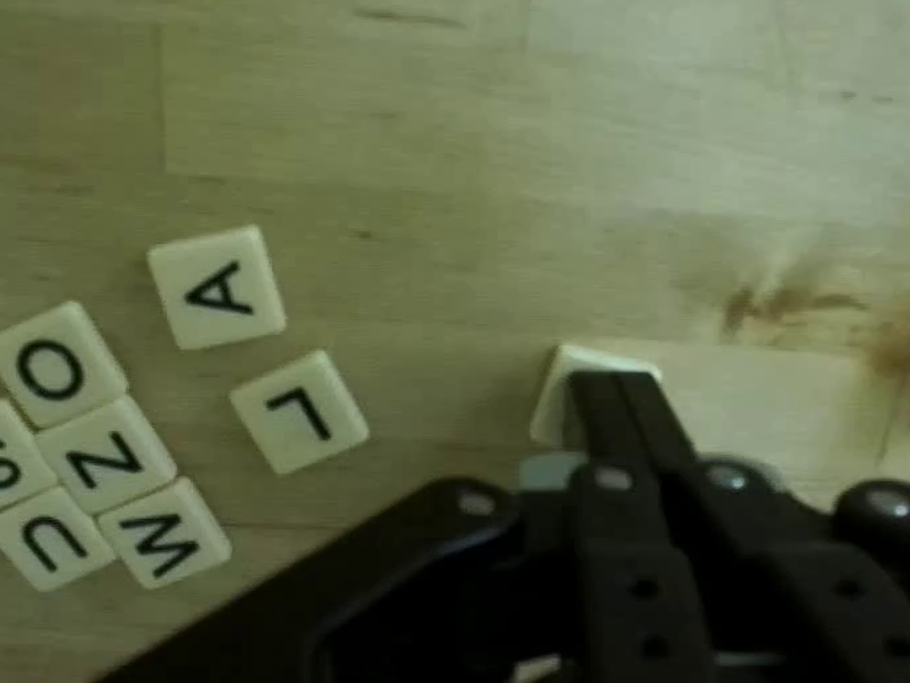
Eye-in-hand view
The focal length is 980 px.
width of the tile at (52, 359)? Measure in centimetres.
1.9
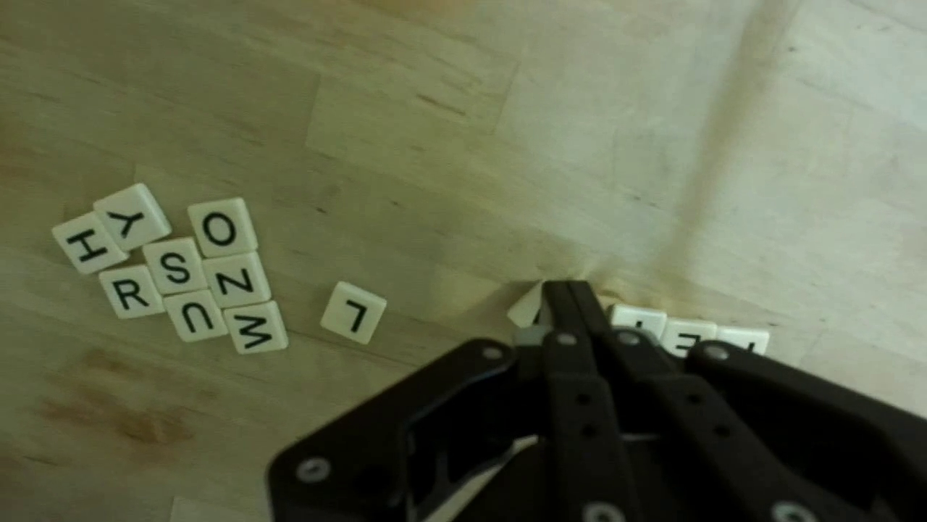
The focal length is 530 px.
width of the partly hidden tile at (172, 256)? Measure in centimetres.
1.8
